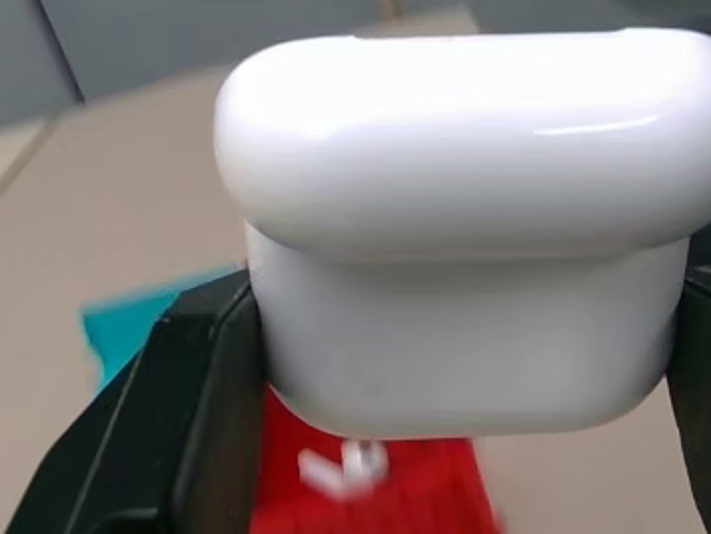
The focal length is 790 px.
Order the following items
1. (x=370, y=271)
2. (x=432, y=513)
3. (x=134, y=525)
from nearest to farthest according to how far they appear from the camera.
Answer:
(x=134, y=525)
(x=370, y=271)
(x=432, y=513)

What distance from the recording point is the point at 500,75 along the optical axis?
7.0cm

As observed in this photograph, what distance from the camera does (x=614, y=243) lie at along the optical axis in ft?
0.239

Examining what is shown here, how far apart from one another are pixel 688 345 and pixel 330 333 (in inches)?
1.60

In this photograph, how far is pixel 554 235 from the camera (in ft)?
0.236

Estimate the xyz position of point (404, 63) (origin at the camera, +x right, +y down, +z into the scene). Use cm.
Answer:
(0.4, -1.9, 7.2)

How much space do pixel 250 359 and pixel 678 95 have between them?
0.172ft

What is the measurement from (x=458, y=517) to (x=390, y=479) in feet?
0.094

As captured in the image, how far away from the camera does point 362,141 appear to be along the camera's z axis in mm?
69

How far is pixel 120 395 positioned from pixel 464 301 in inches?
1.42

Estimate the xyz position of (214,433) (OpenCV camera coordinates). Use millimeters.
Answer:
(-13, 15, 72)

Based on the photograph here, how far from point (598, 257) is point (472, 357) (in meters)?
0.018

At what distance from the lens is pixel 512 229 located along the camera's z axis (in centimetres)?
7.1

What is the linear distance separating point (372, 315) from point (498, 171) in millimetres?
24

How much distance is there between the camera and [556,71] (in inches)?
2.75

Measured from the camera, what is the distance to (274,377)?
0.095 meters

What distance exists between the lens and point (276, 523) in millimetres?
212

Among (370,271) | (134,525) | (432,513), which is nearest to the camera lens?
(134,525)

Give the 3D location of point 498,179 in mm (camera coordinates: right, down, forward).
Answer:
(13, -8, 69)

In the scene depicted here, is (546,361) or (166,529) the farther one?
(546,361)

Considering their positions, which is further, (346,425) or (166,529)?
(346,425)

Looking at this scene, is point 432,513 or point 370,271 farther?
point 432,513

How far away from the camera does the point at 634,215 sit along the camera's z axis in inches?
2.76
